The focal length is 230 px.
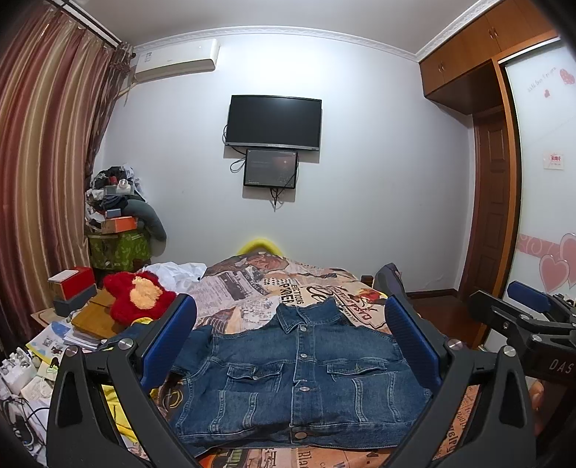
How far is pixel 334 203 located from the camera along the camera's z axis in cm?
182.0

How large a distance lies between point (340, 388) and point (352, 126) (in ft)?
6.177

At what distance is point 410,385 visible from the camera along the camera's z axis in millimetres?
296

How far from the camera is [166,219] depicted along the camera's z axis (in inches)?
70.19

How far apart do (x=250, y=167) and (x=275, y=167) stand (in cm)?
19.3

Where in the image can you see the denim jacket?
(297,377)

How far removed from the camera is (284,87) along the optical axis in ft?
5.325

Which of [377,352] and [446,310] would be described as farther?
[446,310]

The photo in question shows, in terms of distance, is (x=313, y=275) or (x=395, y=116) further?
(x=395, y=116)

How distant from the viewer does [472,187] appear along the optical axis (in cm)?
179.1

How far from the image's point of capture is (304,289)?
82.4cm

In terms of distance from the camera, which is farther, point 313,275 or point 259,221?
point 259,221

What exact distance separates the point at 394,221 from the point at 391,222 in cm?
3.6

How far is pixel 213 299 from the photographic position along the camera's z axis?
79.0cm

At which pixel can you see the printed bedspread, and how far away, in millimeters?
(260,285), 925 millimeters

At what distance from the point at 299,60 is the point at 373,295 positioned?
193.7 centimetres

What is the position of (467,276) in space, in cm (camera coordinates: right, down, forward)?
(189.4, 46.0, 180.1)

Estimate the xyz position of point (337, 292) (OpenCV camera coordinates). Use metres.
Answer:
(0.185, 0.220, 0.816)

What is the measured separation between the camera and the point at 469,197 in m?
1.844
